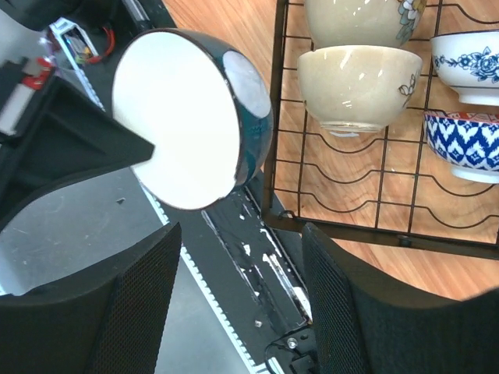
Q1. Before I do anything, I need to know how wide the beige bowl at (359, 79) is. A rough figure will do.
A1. 101 mm

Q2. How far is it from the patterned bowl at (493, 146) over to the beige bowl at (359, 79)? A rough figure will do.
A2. 120 mm

